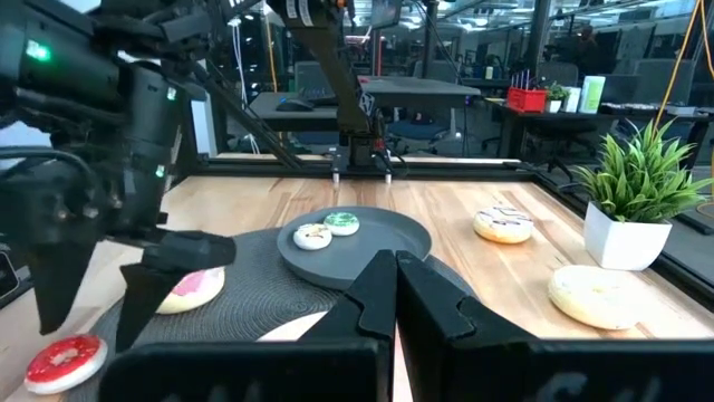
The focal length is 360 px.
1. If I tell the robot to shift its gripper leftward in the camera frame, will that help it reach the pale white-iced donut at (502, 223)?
no
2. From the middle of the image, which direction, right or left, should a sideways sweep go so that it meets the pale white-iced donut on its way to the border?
right
